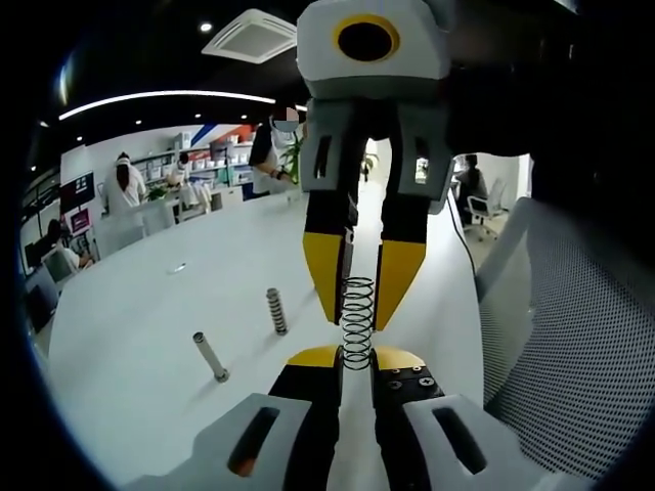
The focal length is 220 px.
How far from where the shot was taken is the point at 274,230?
63.1cm

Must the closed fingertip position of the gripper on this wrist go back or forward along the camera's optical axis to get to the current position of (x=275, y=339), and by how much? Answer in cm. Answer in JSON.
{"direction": "forward", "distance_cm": 11.5}

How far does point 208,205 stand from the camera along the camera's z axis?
2.217 metres

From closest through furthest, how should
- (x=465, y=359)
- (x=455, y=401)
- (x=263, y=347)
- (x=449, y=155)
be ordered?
(x=455, y=401)
(x=449, y=155)
(x=465, y=359)
(x=263, y=347)

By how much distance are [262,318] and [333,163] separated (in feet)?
0.757

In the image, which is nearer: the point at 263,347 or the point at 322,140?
the point at 322,140

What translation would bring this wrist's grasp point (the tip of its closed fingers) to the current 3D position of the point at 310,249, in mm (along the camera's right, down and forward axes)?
(-21, -60, -2)

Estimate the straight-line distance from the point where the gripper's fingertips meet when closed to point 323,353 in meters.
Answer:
0.025

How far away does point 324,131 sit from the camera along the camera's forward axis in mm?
111

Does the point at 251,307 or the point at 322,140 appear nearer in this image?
the point at 322,140

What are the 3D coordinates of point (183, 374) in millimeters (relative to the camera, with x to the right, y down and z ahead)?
(-175, 134, 158)

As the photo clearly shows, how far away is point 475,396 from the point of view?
14.1 centimetres

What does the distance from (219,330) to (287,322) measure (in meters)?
0.094

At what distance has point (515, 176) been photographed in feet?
10.437

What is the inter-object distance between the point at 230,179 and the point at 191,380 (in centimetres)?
396.4

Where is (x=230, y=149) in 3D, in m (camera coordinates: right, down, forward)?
(-1.962, -1.772, 3.066)

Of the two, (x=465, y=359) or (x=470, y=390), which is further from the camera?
(x=465, y=359)

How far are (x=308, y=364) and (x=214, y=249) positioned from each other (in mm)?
536

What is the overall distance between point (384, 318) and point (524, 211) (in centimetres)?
29.9

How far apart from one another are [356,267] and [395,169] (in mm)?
302

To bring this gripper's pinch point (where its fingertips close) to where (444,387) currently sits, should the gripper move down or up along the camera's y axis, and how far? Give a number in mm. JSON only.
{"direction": "down", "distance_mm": 70}

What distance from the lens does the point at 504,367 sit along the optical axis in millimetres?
158

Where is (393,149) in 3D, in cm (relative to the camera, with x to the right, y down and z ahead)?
(2.7, -5.6, 10.7)

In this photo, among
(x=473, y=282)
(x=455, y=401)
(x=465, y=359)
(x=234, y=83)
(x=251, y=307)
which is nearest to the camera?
(x=455, y=401)

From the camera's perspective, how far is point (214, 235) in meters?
0.613

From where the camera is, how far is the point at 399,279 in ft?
0.335

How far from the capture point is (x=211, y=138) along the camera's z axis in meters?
3.486
